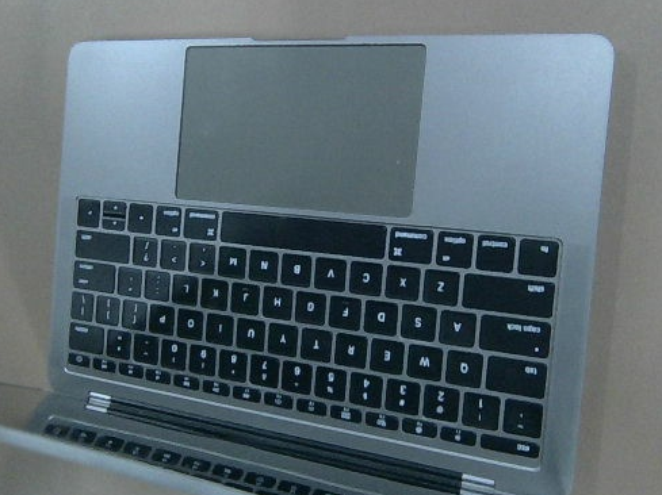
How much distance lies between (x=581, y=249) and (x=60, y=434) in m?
0.28

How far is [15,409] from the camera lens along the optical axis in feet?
1.22

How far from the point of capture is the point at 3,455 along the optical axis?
0.41 meters

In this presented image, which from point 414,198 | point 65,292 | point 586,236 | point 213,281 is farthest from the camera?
point 65,292

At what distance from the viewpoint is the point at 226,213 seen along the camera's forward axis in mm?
339

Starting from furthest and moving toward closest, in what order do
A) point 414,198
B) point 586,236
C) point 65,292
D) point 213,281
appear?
point 65,292, point 213,281, point 414,198, point 586,236

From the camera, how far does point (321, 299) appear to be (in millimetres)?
321

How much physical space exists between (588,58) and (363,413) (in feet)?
0.65

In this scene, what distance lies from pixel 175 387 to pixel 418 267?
0.511 ft

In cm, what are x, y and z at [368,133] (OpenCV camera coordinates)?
(1.9, -5.7, 31.0)

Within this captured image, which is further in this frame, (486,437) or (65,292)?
(65,292)

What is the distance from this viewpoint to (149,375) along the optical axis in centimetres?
36.1

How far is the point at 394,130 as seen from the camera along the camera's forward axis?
0.30 meters

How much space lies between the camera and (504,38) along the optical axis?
28.6 centimetres

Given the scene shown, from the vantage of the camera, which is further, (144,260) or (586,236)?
(144,260)

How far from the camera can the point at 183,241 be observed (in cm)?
35.0

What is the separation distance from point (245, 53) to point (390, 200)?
114mm

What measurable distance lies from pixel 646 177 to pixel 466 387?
0.12 meters

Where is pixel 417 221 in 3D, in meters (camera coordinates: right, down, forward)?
(0.042, -0.013, 0.302)

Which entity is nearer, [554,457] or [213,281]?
[554,457]

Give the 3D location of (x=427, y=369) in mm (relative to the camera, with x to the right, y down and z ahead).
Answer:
(46, 59, 302)

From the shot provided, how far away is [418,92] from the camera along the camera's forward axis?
0.30m

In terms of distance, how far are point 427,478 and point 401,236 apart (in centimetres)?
11.8
